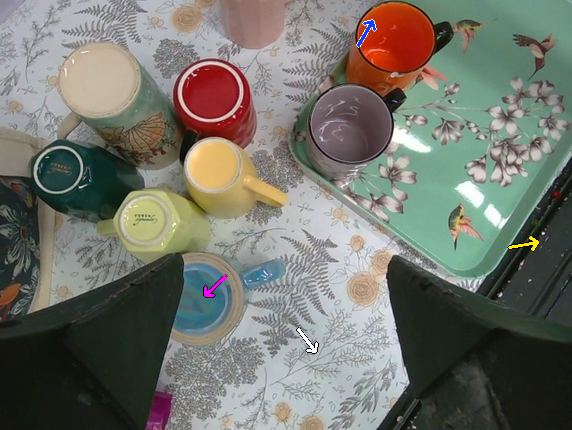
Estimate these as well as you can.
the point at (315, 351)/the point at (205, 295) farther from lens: point at (315, 351)
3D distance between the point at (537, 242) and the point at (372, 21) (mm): 344
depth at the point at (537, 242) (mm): 444
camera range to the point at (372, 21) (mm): 393
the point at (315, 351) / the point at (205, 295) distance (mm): 176
